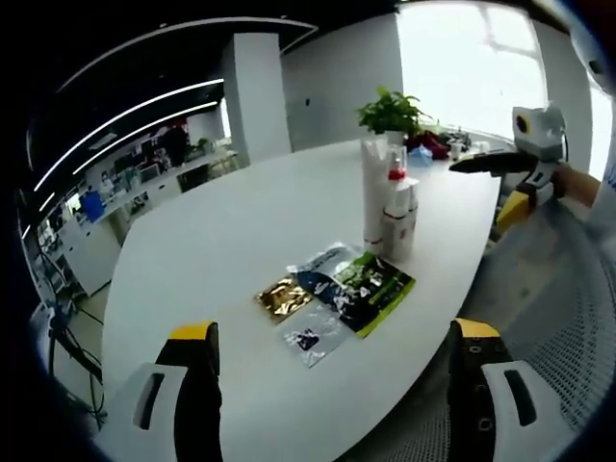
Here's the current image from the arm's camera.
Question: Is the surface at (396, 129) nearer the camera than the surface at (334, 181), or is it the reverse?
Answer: the surface at (334, 181)

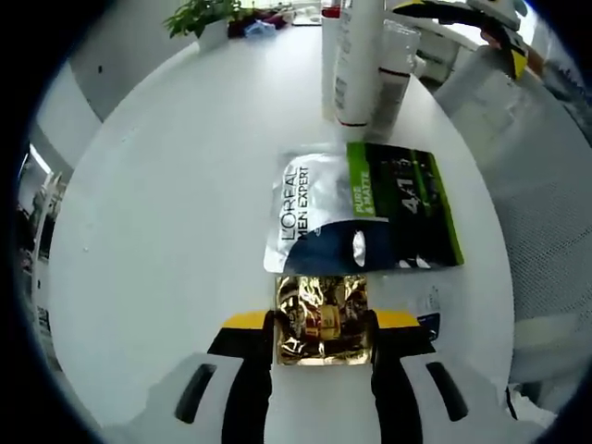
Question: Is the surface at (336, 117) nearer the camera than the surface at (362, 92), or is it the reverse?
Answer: the surface at (362, 92)

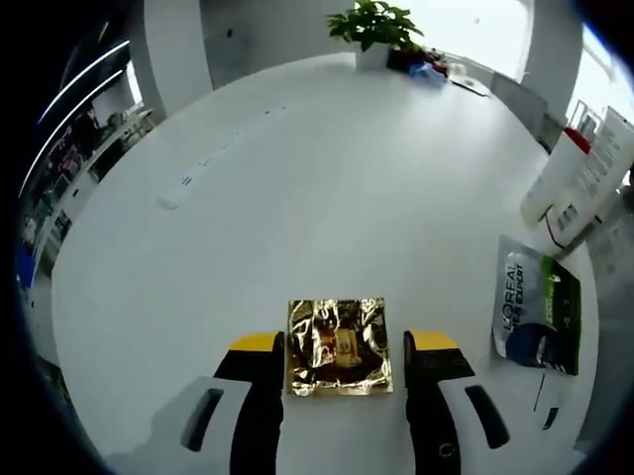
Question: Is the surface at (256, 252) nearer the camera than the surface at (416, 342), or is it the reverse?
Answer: the surface at (416, 342)

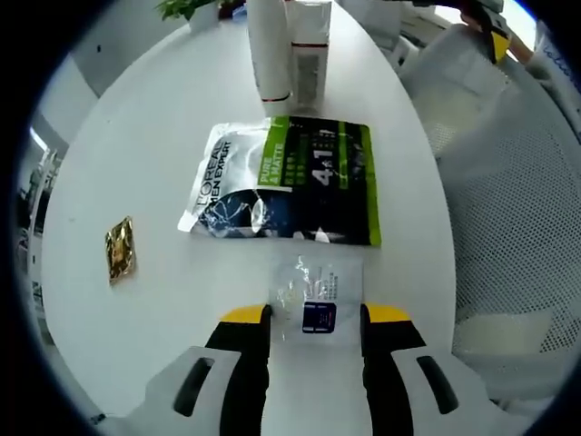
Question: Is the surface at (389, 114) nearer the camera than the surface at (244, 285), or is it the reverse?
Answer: the surface at (244, 285)

